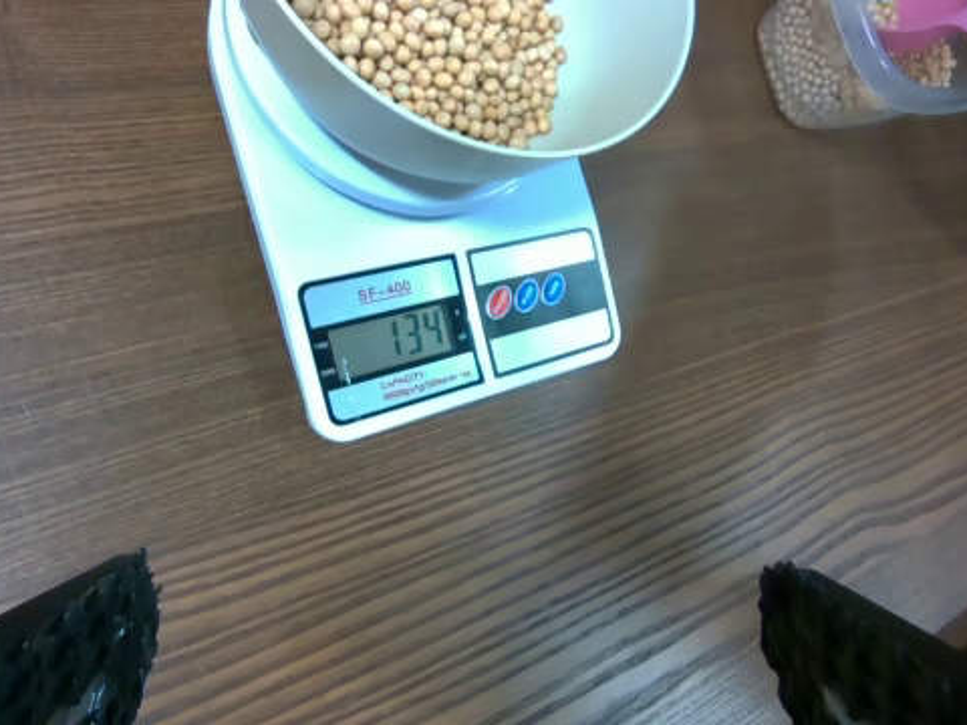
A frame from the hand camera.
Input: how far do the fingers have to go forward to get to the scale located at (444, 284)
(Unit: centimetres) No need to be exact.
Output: about 19 centimetres
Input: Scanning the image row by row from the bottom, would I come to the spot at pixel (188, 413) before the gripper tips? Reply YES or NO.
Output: NO
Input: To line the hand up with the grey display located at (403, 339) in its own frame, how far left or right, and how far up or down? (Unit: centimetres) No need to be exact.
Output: left: 3 centimetres, then down: 3 centimetres
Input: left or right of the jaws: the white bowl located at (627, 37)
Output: right
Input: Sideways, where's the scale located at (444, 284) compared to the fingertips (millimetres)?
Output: left: 13 millimetres
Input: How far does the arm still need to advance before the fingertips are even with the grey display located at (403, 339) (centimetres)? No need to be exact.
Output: about 17 centimetres
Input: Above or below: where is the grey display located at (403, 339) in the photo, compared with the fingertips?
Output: above
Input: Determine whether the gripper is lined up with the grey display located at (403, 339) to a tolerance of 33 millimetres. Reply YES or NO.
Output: NO
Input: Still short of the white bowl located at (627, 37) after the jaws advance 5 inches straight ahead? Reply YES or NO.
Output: YES
